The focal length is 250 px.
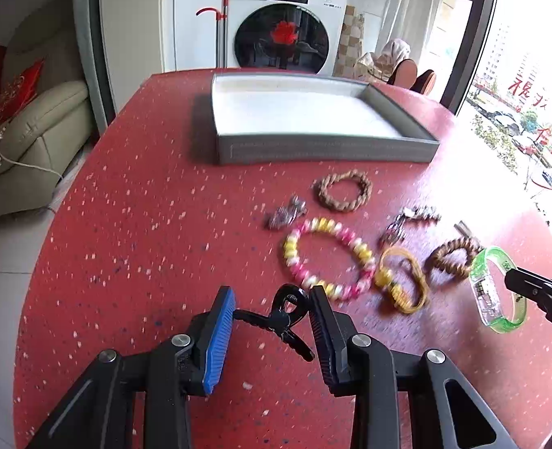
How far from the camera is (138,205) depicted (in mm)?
206

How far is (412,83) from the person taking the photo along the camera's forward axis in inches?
33.68

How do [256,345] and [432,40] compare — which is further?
[432,40]

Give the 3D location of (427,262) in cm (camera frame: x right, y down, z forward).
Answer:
(13.7, 3.4, 19.5)

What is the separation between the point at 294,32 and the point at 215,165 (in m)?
1.20

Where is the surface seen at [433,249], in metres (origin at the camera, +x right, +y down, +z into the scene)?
(0.151, 0.024, 0.206)

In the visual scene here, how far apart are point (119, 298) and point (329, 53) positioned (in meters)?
1.46

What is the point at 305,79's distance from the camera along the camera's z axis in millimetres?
384

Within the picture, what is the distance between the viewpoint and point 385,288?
17.5 centimetres

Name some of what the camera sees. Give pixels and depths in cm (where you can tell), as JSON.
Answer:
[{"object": "black hair clip", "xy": [283, 320], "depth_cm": 11.0}, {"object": "yellow cord bracelet", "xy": [404, 280]}, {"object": "brown bead bracelet", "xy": [452, 261]}, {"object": "empty grey tray", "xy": [326, 149], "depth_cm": 25.8}, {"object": "sofa", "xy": [17, 145]}, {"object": "washing machine", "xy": [285, 23], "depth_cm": 95.9}]

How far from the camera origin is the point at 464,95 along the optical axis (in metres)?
0.87

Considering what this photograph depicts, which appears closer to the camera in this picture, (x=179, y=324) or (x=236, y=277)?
(x=179, y=324)

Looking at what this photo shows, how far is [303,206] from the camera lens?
7.99 inches

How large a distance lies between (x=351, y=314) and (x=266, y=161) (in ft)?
0.56

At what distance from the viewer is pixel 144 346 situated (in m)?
0.13

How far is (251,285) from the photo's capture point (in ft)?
0.55

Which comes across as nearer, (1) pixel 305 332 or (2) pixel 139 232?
(1) pixel 305 332

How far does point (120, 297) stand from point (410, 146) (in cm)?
34.5
